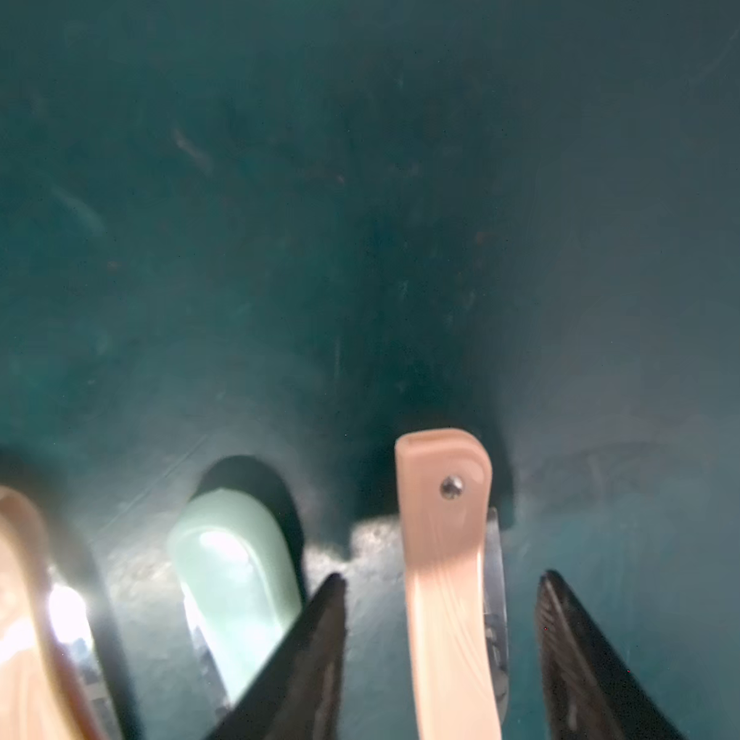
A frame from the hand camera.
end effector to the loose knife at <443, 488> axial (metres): 0.008
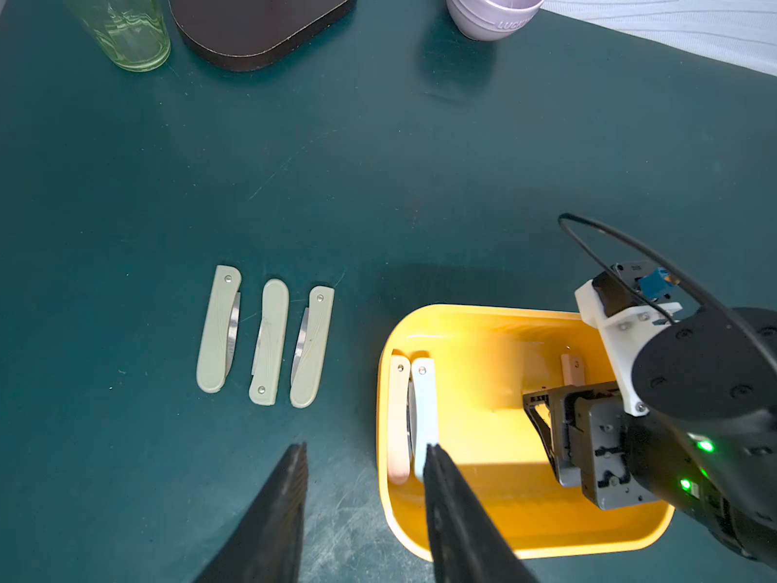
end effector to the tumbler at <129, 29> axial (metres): 0.283
